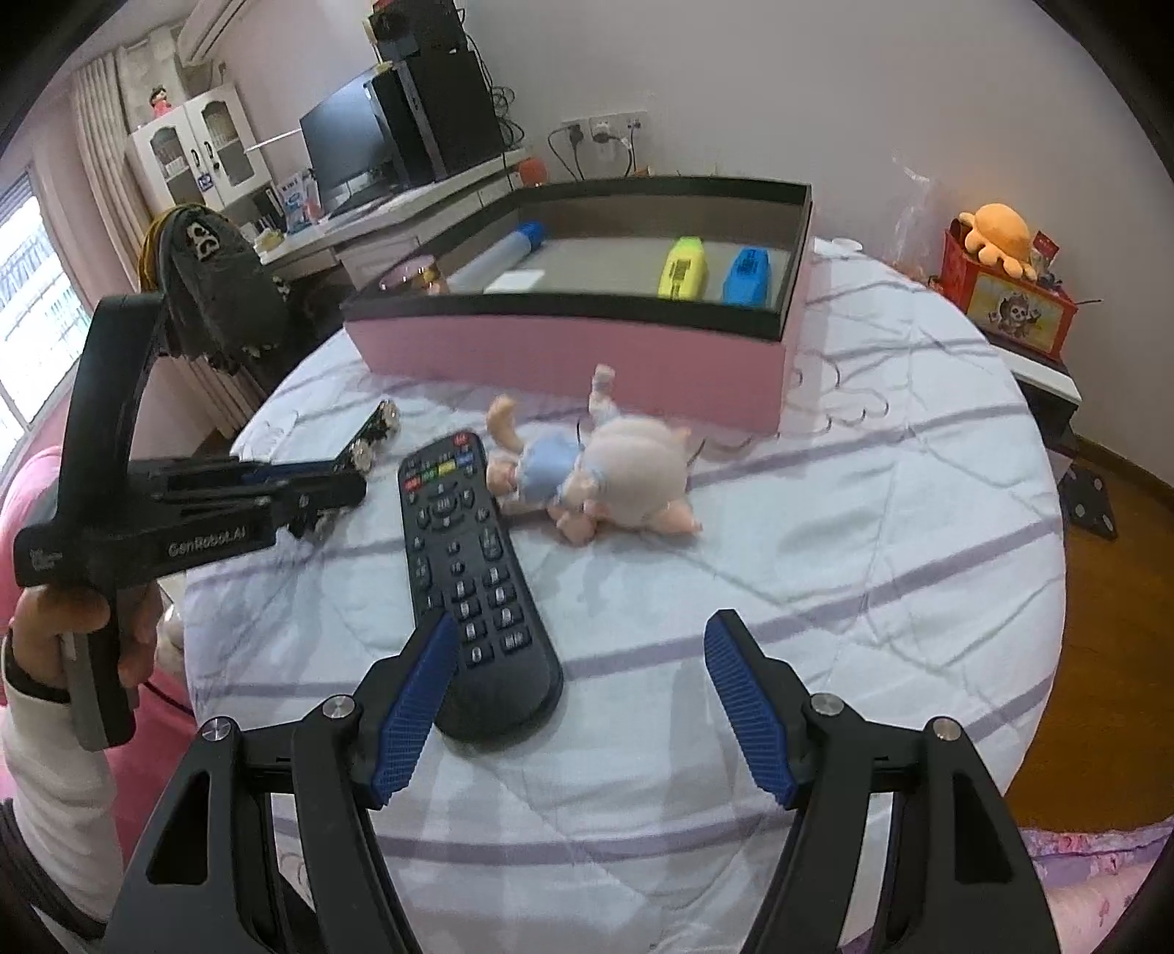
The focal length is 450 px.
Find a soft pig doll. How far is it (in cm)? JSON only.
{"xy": [625, 478], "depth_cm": 14.7}
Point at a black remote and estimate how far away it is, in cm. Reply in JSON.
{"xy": [462, 564], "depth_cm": 15.8}
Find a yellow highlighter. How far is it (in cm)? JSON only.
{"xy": [682, 279], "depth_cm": 24.9}
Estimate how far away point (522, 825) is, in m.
0.106
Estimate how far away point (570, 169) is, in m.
1.020
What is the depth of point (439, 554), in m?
0.166
